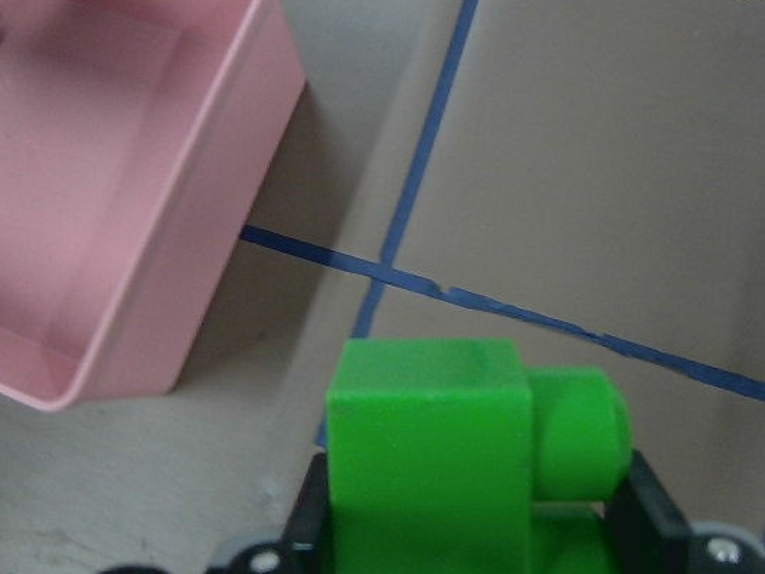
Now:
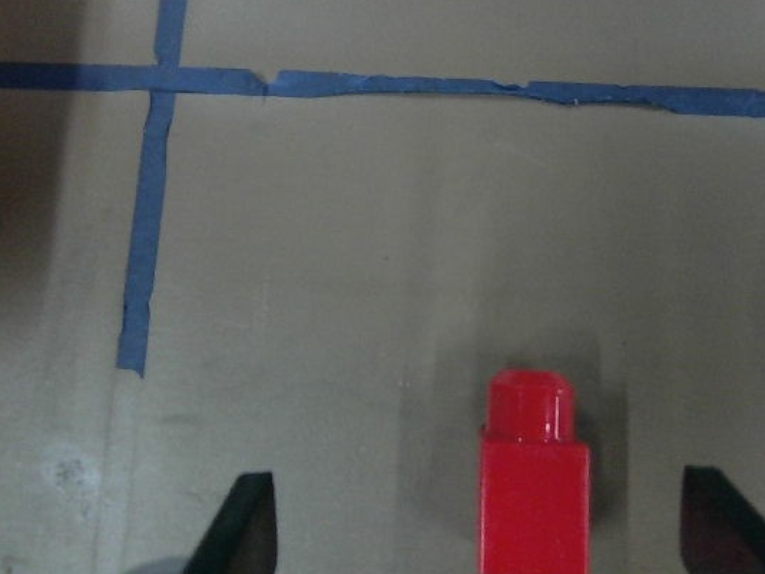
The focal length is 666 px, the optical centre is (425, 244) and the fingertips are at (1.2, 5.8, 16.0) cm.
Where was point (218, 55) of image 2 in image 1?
[417, 267]
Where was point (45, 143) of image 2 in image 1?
[302, 293]
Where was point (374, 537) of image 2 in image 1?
out of view
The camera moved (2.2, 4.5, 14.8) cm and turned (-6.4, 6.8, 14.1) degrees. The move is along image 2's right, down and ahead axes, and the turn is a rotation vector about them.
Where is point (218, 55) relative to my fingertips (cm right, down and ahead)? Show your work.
Match in image 1: (417, 267)
Lens distortion: small
With the camera's turn undone = (417, 267) rotated by (6.4, -6.8, -14.1) degrees = (335, 204)
Disparity in y = 204 - 55 = 149 px
Pixels from centre = 204 - 244 = -40 px
Depth = (focal length * move down - pixels from centre * move ahead) / disparity = (666 * 4.5 - (-40) * 14.8) / 149 = (2997 - (-592)) / 149 = 3589 / 149 = 24.1 cm
Right of the camera = (x - centre x) * depth / focal length = (218 - 425) * 24.1 / 666 = -7.5 cm
Down from the camera = (y - centre y) * depth / focal length = (55 - 244) * 24.1 / 666 = -6.8 cm
From the fingertips = (right, down, depth) - fingertips = (-7.5, -6.8, 24.1) - (1.2, 5.8, 16.0) = (-8.7, -12.6, 8.1) cm
Between the fingers? no
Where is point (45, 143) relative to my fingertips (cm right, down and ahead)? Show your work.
Match in image 1: (302, 293)
Lens distortion: small
With the camera's turn undone = (302, 293) rotated by (6.4, -6.8, -14.1) degrees = (227, 259)
Disparity in x = 227 - 45 = 182 px
Pixels from centre = 227 - 425 = -198 px
Depth = (focal length * move right - pixels from centre * move ahead) / disparity = (666 * 2.2 - (-198) * 14.8) / 182 = (1465.2 - (-2930.4)) / 182 = 4395.6 / 182 = 24.2 cm
Right of the camera = (x - centre x) * depth / focal length = (45 - 425) * 24.2 / 666 = -13.8 cm
Down from the camera = (y - centre y) * depth / focal length = (143 - 244) * 24.2 / 666 = -3.7 cm
From the fingertips = (right, down, depth) - fingertips = (-13.8, -3.7, 24.2) - (1.2, 5.8, 16.0) = (-15.0, -9.5, 8.2) cm
Between the fingers? no
